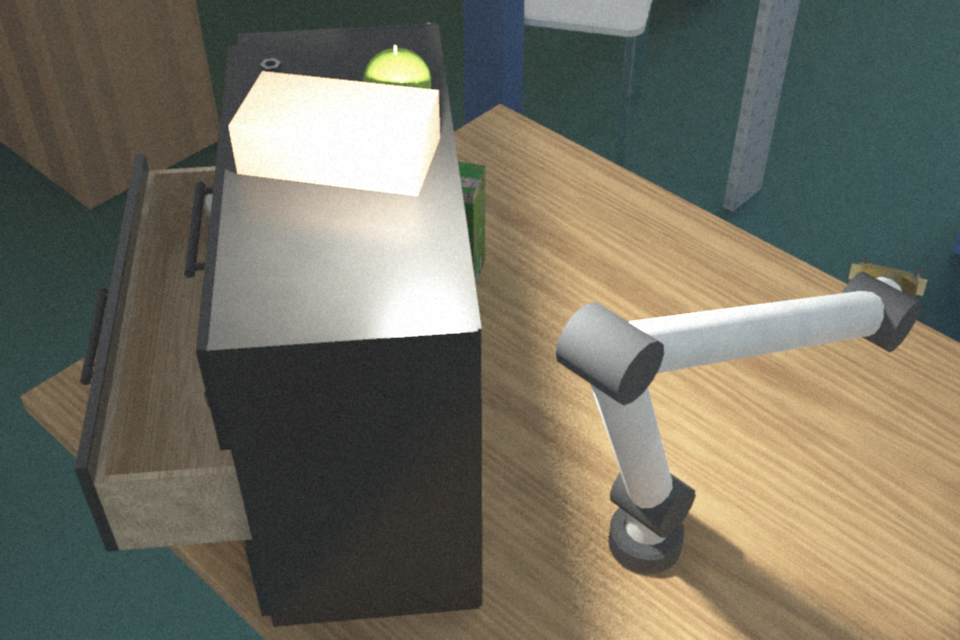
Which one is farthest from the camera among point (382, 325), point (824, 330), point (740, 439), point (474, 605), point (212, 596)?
point (212, 596)

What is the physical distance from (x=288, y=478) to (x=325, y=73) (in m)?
0.452

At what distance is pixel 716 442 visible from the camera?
144.2 centimetres

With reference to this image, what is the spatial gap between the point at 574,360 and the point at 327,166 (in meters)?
0.310

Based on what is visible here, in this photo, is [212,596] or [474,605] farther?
[212,596]

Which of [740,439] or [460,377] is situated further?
[740,439]

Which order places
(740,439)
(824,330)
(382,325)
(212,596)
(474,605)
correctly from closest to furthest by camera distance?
1. (382,325)
2. (824,330)
3. (474,605)
4. (740,439)
5. (212,596)

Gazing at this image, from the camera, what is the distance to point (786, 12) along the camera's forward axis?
2.832 metres

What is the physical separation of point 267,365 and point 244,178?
23.6 cm

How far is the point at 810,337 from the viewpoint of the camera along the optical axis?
3.793ft

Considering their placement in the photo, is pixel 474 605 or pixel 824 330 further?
pixel 474 605

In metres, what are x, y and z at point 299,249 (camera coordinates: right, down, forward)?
(-0.164, -0.064, 1.052)

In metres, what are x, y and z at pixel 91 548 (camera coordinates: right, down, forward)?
(-0.806, 0.474, 2.408)

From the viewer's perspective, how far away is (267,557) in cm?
116.9

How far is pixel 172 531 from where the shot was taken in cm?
114.3

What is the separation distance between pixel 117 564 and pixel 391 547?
1.394m

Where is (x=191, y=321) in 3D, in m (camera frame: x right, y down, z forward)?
(-0.344, 0.002, 1.385)

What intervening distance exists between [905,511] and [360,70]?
2.655 ft

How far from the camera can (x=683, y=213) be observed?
1.765 m

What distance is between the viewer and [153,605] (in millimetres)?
2311

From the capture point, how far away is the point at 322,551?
1.171 meters

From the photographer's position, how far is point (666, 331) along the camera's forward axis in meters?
1.021

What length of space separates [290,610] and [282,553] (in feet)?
0.344
